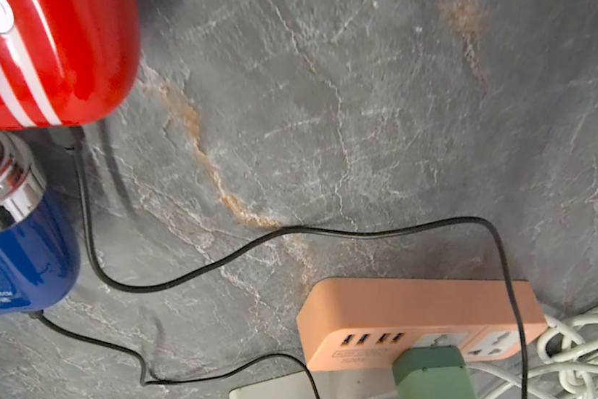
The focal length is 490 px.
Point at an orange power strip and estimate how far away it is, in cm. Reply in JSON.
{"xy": [364, 317], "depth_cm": 26.9}
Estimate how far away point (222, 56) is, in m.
0.157
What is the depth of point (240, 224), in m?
0.222
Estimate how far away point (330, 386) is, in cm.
35.5
